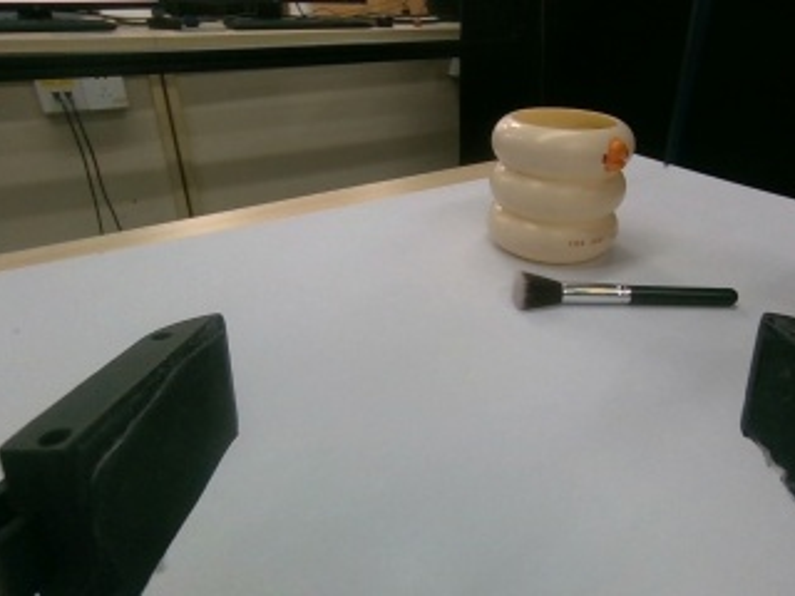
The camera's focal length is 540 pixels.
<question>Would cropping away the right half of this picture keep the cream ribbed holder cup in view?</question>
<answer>No</answer>
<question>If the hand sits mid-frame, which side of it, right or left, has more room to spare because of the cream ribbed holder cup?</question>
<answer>Left</answer>
